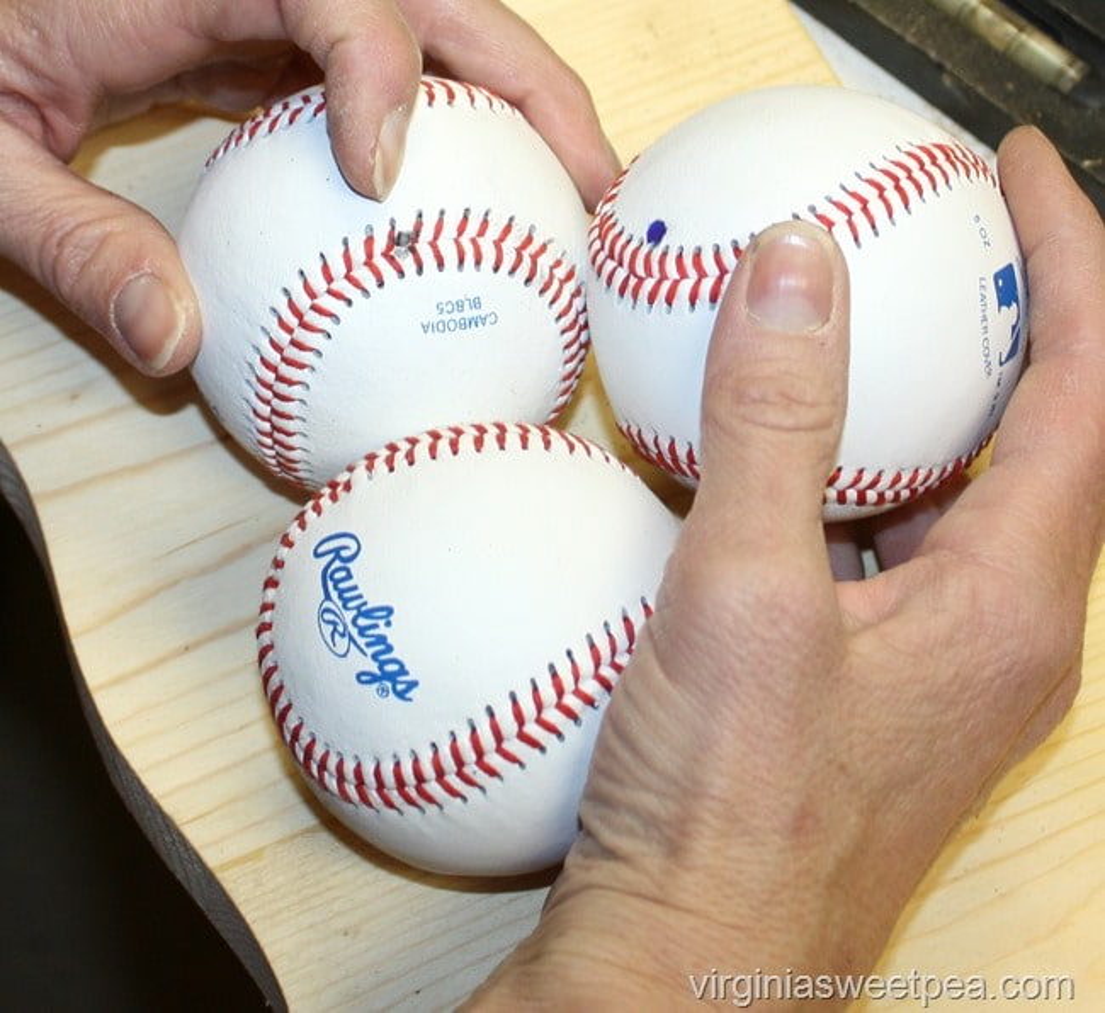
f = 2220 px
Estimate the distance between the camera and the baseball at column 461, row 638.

0.355 metres

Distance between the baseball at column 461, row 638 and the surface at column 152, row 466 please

0.124 metres

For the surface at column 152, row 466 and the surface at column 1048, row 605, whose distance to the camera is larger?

the surface at column 152, row 466

